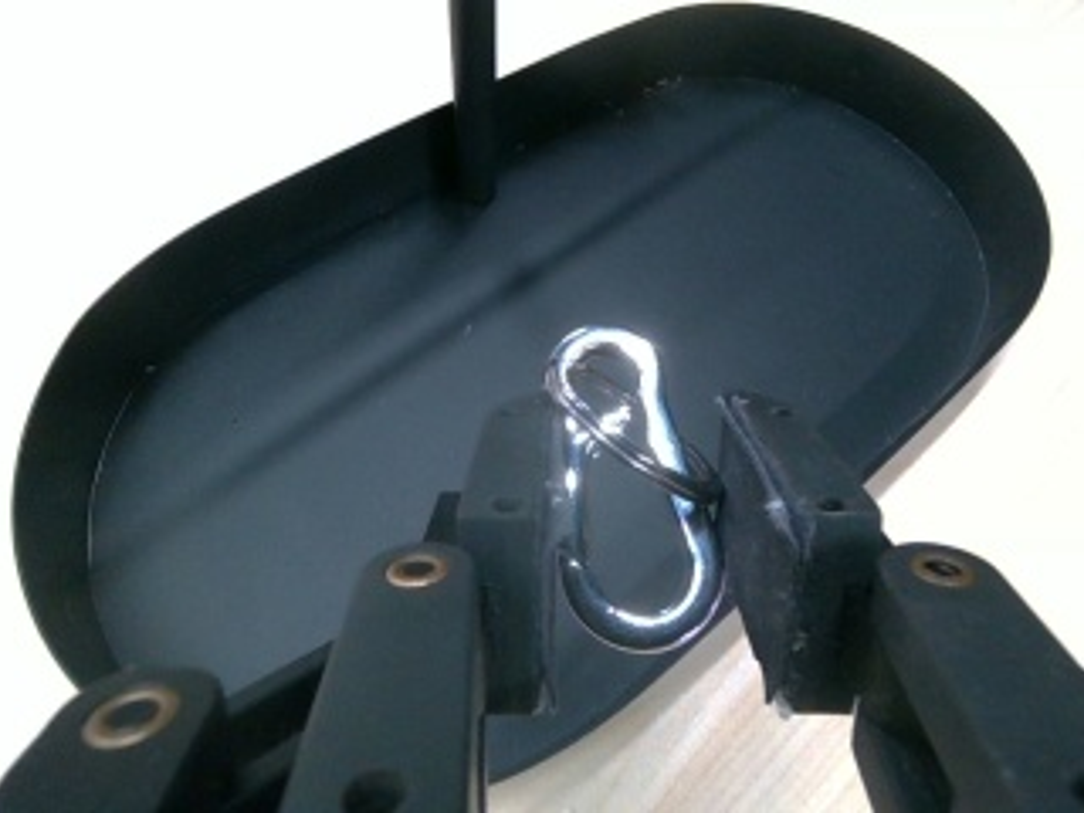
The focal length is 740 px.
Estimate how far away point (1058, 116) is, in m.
0.297
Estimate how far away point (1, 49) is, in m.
0.244
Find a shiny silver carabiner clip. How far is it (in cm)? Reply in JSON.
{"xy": [672, 465], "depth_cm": 9.8}
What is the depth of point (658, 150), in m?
0.257
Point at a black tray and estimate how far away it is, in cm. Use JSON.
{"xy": [767, 204], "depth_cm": 25.1}
